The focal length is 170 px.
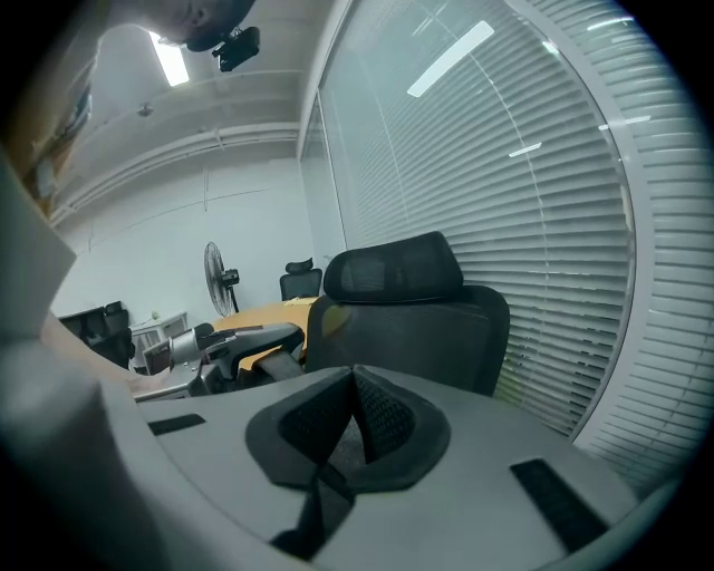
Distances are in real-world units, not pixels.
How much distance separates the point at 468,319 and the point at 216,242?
8.375 ft

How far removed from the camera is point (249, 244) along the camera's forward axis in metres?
1.907

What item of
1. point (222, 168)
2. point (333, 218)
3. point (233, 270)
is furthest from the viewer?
point (222, 168)

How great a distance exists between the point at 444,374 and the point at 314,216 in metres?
1.804

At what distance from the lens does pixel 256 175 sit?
73.27 inches

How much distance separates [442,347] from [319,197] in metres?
1.477

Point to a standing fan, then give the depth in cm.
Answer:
(215,273), 134.0 cm

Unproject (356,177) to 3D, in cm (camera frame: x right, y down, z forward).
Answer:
(-0.2, -50.6, 74.3)

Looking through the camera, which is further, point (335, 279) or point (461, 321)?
point (335, 279)

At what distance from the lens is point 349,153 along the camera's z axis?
73.9 cm

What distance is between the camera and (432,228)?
1.441 feet

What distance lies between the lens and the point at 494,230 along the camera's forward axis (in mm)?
285

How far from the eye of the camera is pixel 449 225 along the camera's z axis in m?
0.387

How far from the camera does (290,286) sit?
5.798 feet

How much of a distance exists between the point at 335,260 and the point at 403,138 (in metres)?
0.449

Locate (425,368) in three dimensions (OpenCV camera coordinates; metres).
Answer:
(0.138, 0.175, 0.303)

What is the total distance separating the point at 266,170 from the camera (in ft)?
6.224

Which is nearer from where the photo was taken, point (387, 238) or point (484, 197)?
point (484, 197)
